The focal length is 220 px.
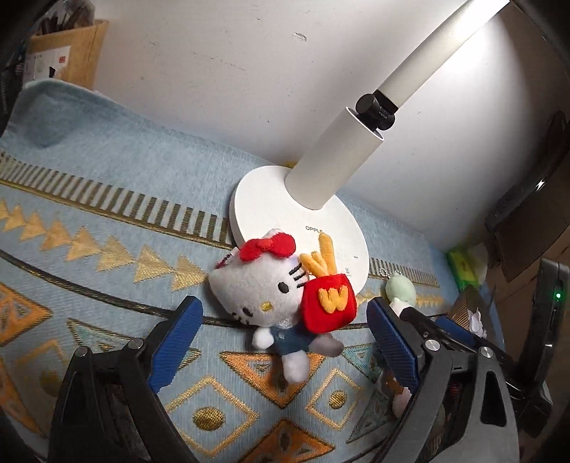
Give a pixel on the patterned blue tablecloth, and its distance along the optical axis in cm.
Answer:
(106, 171), 13.2 cm

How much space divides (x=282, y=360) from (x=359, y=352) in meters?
0.081

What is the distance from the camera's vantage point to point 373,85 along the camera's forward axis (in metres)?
0.176

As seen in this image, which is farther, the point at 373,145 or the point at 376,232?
the point at 376,232

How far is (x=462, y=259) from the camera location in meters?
0.448

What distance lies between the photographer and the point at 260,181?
0.198 m

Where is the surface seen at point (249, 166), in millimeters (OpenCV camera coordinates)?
(-35, -77, 226)

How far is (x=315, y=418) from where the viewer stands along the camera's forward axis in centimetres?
11.4

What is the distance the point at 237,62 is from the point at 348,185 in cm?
21.1

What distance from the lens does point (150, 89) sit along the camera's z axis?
0.505 feet

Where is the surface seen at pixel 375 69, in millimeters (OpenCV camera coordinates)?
(96, -174, 161)

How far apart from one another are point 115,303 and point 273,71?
22.8 centimetres

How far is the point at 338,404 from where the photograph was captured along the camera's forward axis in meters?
0.128

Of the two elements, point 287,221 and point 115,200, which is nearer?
point 115,200

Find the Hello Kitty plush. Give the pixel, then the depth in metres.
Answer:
[270, 295], 0.110 metres

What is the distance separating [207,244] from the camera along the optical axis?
15.2cm

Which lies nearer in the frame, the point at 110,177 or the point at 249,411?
the point at 249,411

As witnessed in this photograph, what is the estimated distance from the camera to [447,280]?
1.331ft

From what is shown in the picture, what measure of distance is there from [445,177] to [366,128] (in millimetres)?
246
